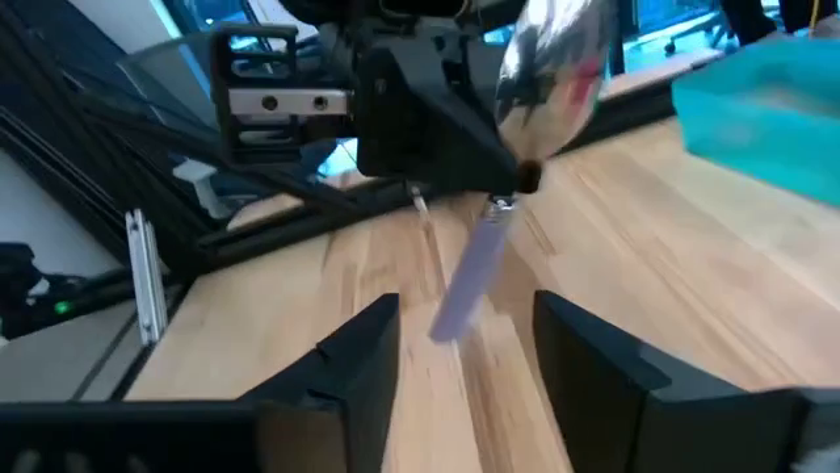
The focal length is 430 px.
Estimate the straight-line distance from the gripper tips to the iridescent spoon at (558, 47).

Approx. 2.7 inches.

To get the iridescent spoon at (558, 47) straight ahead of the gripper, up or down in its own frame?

Up.

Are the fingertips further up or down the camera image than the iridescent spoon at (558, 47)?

Down.

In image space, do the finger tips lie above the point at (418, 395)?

Yes.

